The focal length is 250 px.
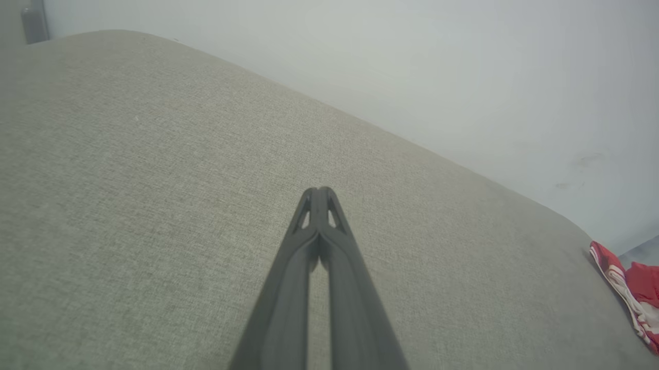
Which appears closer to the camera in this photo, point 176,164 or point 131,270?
point 131,270

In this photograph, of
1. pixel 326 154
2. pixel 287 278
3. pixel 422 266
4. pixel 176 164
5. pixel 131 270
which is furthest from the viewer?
pixel 326 154

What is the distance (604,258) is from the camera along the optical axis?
1.375 ft

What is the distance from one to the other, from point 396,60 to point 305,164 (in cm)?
41.7

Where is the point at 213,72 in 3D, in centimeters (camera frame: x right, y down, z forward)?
(-17.7, -16.0, 37.8)

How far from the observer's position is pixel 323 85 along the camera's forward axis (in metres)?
0.62

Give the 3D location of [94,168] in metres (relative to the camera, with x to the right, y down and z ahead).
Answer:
(-0.185, -0.007, 0.190)

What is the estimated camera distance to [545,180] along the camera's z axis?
2.373ft

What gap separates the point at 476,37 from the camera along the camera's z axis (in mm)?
526

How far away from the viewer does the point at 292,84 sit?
0.62m

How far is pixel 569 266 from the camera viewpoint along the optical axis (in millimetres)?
377

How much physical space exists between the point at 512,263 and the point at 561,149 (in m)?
0.56

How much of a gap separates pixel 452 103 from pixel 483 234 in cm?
39.6

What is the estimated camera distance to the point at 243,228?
0.20 meters

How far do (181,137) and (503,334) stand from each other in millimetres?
371

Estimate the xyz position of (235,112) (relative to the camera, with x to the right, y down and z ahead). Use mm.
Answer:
(-118, -82, 315)

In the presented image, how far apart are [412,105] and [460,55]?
0.479ft

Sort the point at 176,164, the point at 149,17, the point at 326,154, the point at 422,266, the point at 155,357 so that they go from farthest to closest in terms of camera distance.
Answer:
1. the point at 149,17
2. the point at 326,154
3. the point at 422,266
4. the point at 176,164
5. the point at 155,357

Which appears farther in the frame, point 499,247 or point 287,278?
point 499,247

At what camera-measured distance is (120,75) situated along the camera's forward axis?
0.29 m

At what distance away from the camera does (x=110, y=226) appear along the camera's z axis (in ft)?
0.55

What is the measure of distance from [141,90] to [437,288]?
0.38 metres

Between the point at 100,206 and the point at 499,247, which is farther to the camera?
the point at 499,247
